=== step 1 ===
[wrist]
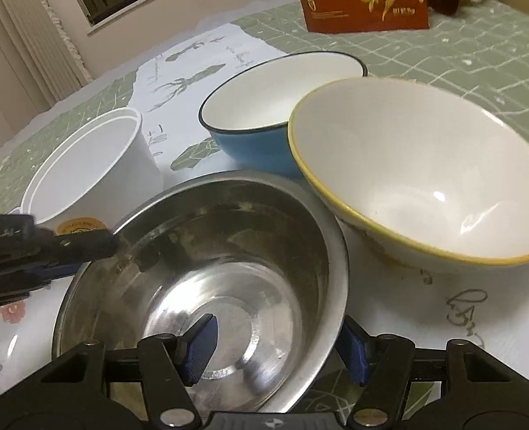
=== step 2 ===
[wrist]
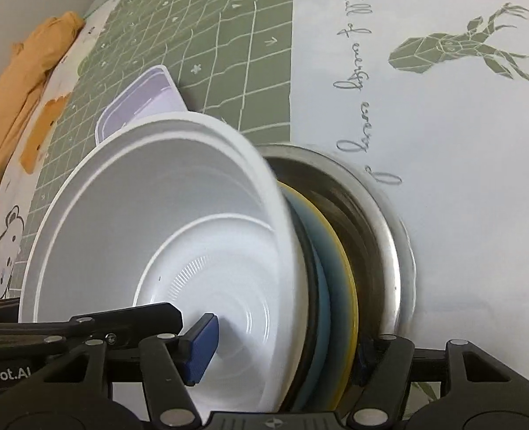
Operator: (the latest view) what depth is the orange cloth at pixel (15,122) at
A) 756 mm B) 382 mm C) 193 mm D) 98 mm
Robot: A)
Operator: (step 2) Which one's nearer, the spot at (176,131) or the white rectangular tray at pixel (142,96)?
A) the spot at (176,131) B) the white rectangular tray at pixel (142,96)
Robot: A)
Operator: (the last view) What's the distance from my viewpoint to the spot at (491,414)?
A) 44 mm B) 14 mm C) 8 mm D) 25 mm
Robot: A)
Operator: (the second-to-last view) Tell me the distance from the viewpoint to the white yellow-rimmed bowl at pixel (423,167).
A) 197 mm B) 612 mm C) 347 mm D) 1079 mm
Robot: A)
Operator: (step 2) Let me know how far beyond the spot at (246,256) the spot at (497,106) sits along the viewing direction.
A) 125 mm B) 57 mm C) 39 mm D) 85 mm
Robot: C)
